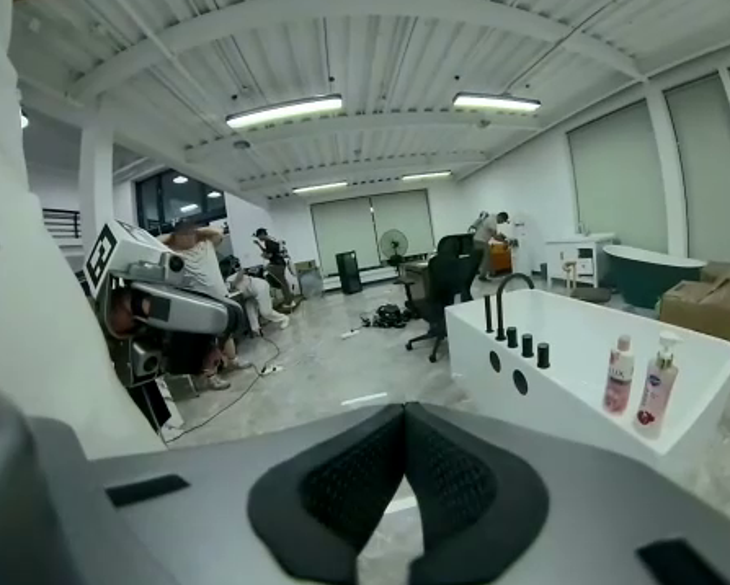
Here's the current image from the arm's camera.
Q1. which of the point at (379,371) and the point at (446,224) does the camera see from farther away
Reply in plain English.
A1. The point at (446,224) is the farther one.

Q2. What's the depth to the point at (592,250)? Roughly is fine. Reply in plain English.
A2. The camera is 240 cm from the point at (592,250).

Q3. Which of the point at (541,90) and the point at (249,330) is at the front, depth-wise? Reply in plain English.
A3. I'd say the point at (541,90).

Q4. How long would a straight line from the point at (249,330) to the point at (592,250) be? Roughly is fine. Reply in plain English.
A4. Estimated: 524 cm.

